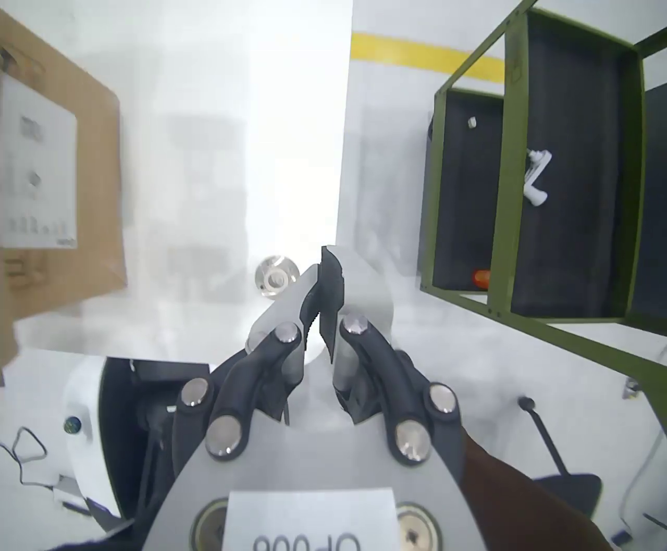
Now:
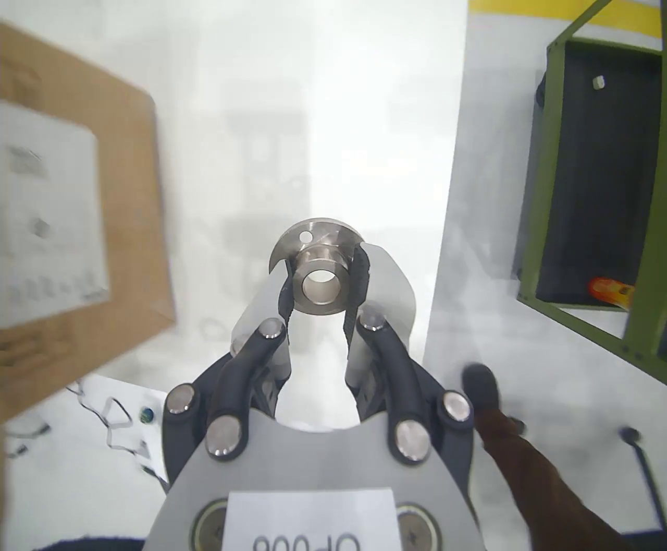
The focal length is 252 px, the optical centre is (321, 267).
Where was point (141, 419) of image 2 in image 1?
[66, 429]
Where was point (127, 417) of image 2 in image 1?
[41, 449]
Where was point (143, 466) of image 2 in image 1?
[62, 502]
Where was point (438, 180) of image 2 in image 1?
[332, 173]
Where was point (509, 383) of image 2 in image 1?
[423, 365]
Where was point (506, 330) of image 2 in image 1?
[417, 318]
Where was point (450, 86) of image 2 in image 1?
[337, 115]
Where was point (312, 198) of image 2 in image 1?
[247, 182]
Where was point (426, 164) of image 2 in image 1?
[324, 162]
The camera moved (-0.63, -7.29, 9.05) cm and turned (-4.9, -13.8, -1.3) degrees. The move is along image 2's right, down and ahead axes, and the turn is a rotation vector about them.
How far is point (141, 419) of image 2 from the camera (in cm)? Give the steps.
Match in image 1: (66, 429)
Lens distortion: too large to triangulate
Estimated depth: about 63.9 cm
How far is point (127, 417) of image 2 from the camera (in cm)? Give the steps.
Match in image 1: (41, 449)
Lens distortion: too large to triangulate
Estimated depth: about 113.8 cm
